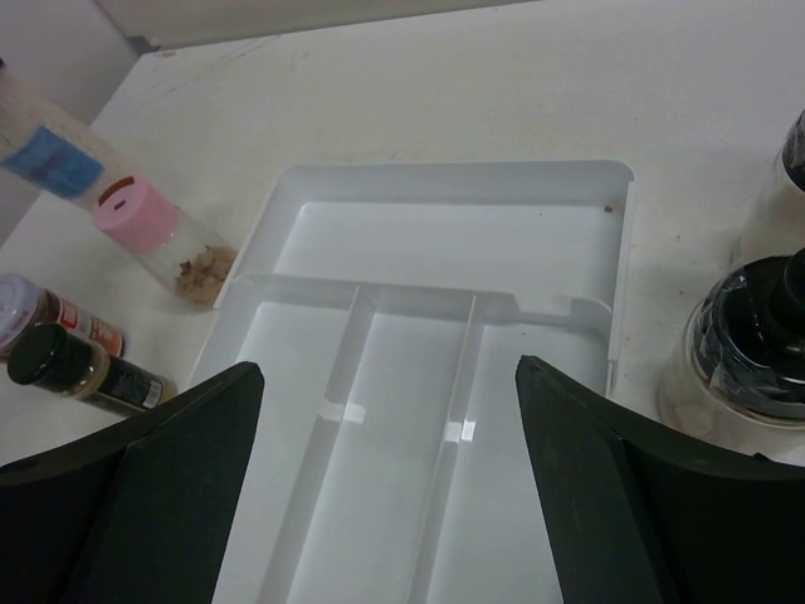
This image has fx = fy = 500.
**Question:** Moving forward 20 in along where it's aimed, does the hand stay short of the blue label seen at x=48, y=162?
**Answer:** no

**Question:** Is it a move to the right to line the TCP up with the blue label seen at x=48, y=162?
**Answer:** no

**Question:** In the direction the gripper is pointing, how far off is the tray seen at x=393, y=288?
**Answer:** 13.6 cm more.

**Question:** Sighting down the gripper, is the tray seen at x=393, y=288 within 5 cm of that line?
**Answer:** no

